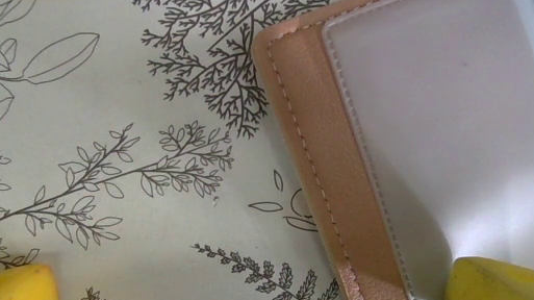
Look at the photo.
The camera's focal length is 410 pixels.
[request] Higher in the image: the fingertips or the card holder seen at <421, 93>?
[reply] the card holder seen at <421, 93>
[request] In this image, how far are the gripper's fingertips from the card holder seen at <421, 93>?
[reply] roughly 5.9 centimetres
